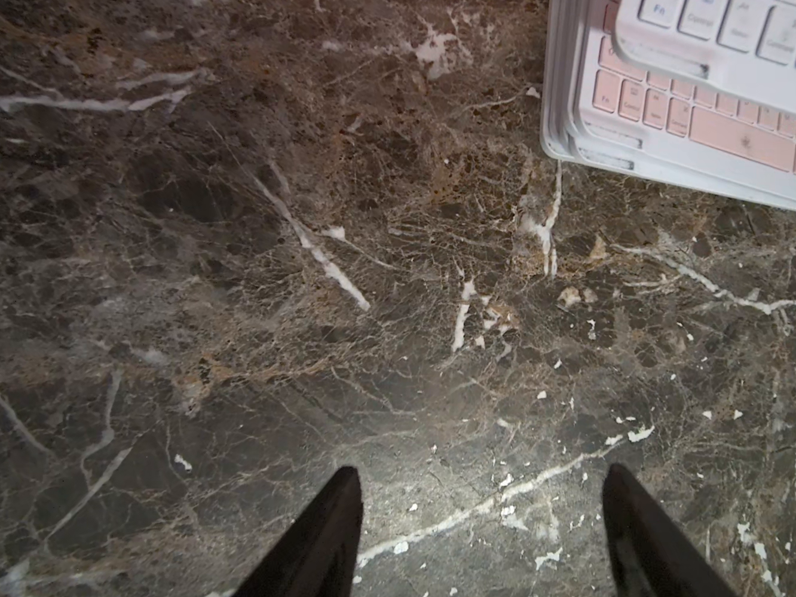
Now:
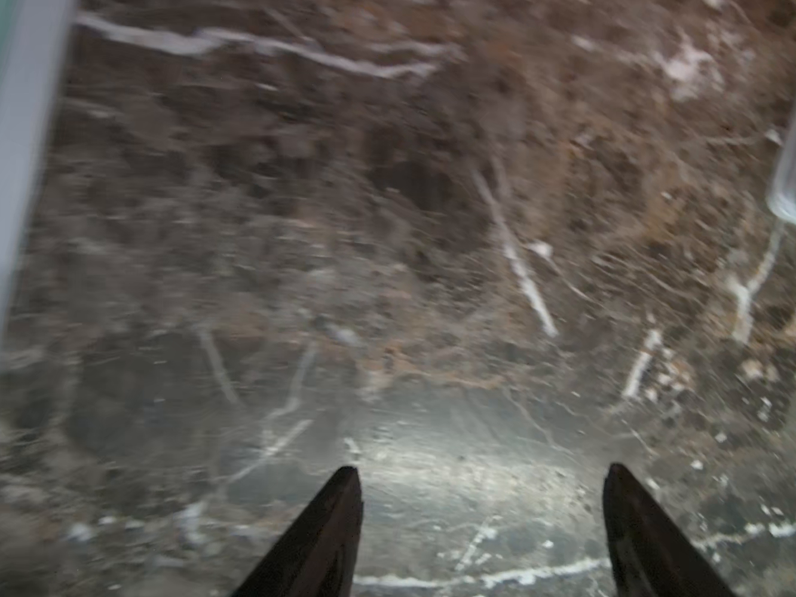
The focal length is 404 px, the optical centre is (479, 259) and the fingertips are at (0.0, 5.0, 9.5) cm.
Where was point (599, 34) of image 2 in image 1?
[345, 36]
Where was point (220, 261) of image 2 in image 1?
out of view
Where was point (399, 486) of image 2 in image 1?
[243, 490]
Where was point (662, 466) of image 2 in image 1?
[508, 404]
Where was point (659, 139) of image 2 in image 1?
[426, 114]
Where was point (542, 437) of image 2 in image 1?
[381, 406]
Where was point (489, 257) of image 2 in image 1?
[285, 251]
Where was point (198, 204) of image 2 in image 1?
out of view
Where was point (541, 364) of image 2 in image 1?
[363, 338]
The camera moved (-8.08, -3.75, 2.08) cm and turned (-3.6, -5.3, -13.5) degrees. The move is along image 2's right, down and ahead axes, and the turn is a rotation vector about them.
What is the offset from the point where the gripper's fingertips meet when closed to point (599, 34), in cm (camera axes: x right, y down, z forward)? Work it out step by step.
Match in image 1: (345, 36)
Lens distortion: small
Without the rotation = (345, 36) rotated by (3.6, 5.3, 13.5) degrees = (440, -15)
Shift in x = 440 − 599 = -159 px
Pixels from centre = 440 − 479 = -39 px
Depth = (focal length × move right − pixels from centre × move ahead) / shift = (404 × (-8.08) − (-39) × 2.08) / (-159) = (-3264.32 − (-81.12)) / (-159) = -3183.2 / (-159) = 20.0 cm
Right of the camera ≈ 5.9 cm
Down from the camera ≈ -10.5 cm
Offset = (right, down, depth) − fingertips = (5.9, -10.5, 20.0) − (0.0, 5.0, 9.5) = (5.9, -15.5, 10.5) cm
Is that point where the fingertips would close? no
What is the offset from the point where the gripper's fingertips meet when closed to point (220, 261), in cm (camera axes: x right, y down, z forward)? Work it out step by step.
Match in image 1: out of view, so can't triangulate
Depth by eye ≈ 17.3 cm
Right of the camera = (x − centre x) × depth / focal length = (220 − 479) × 17.3 / 404 = -11.1 cm
Down from the camera = (y − centre y) × depth / focal length = (261 − 259) × 17.3 / 404 = 0.1 cm
Offset = (right, down, depth) − fingertips = (-11.1, 0.1, 17.3) − (0.0, 5.0, 9.5) = (-11.1, -4.9, 7.8) cm
Is that point where the fingertips would close? no
